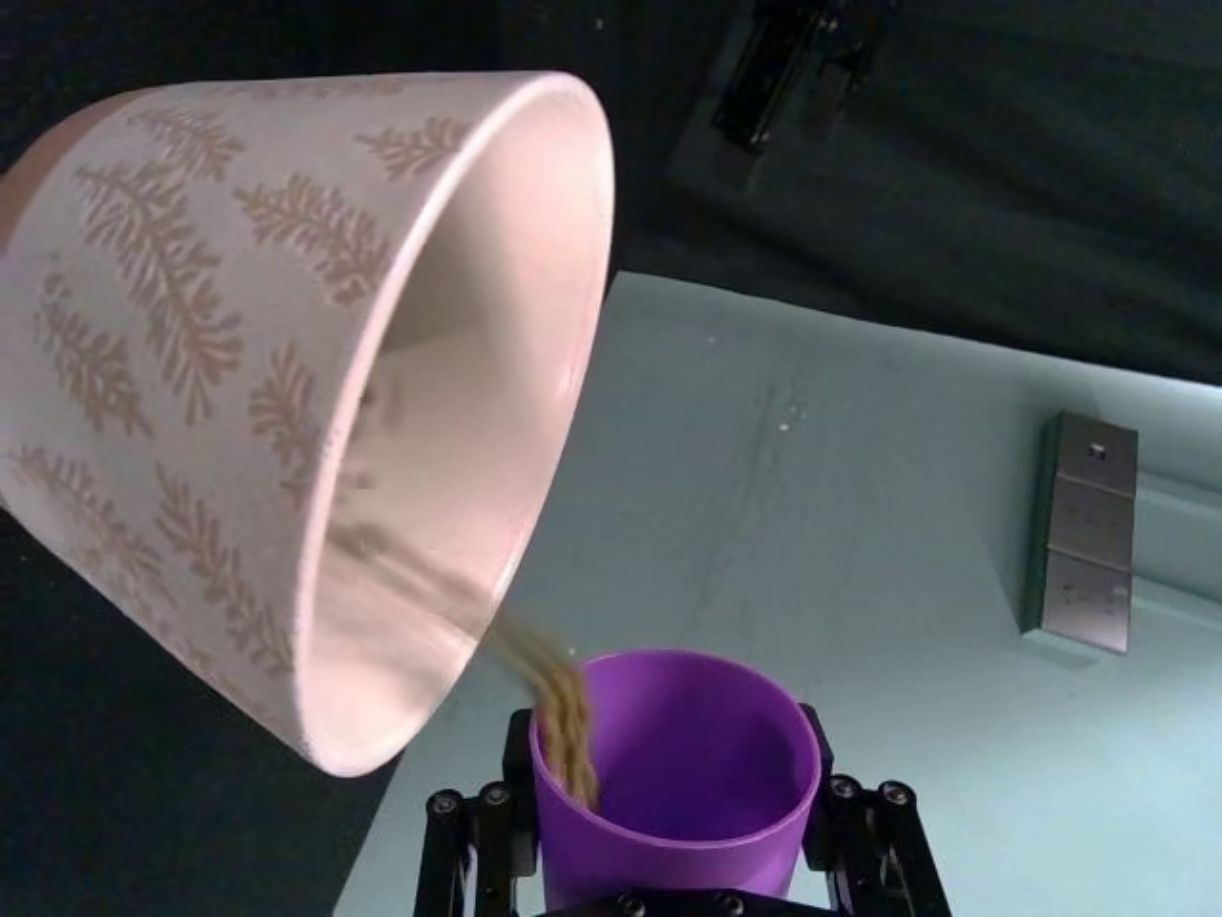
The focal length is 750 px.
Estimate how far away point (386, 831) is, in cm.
69.1
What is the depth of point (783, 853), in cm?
12.1
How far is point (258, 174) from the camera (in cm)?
10.2
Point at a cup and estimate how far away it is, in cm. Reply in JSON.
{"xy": [678, 774], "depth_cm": 16.0}
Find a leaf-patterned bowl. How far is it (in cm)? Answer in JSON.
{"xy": [193, 344], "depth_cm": 9.6}
